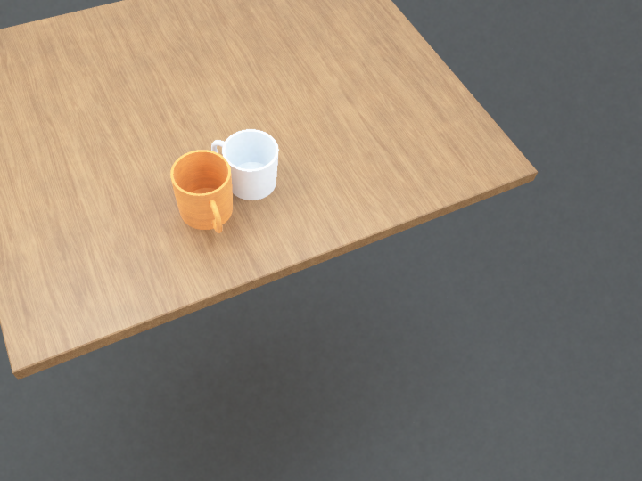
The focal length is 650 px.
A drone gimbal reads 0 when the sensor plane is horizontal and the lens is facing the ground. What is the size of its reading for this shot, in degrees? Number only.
34
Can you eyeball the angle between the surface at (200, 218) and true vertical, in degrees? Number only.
2
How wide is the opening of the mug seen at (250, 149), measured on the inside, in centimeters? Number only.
8.9
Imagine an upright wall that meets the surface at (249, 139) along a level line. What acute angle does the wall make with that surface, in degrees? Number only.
2
